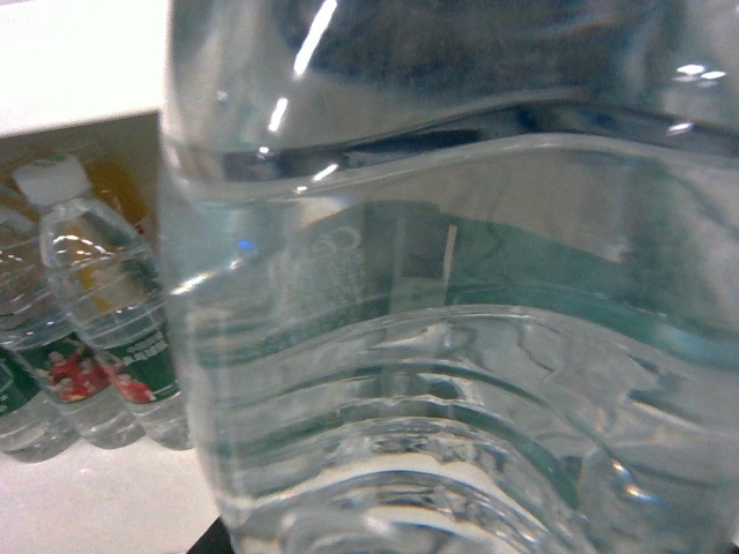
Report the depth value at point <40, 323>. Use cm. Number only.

28.8

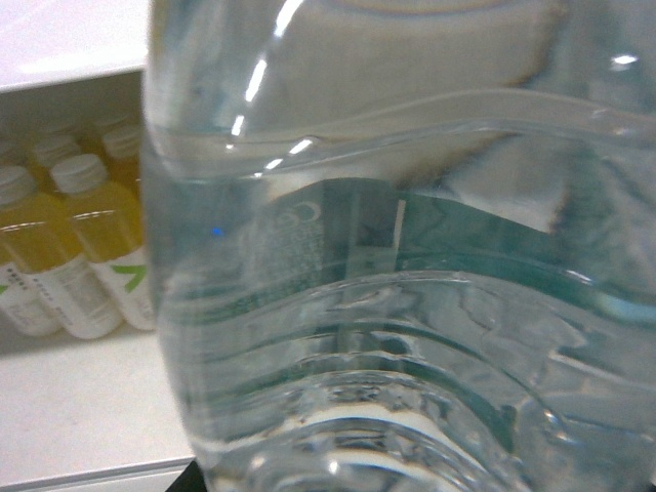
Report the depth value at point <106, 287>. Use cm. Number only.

40.1

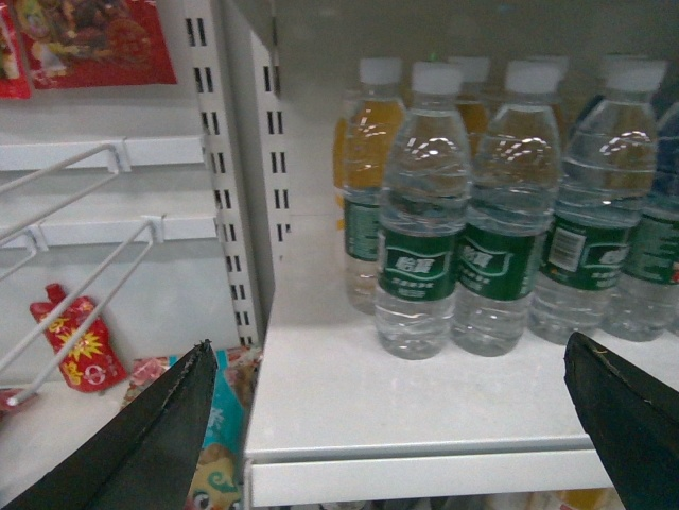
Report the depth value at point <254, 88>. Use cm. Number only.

51.9

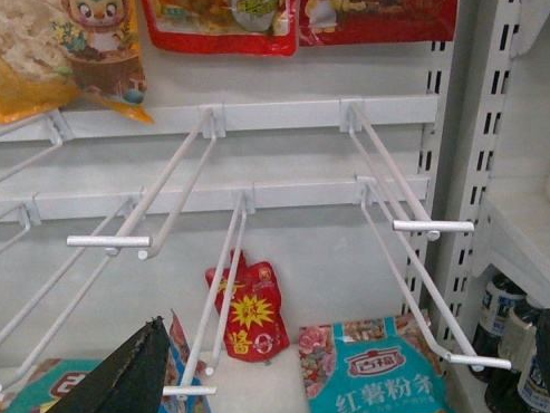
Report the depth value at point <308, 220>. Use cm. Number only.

59.5

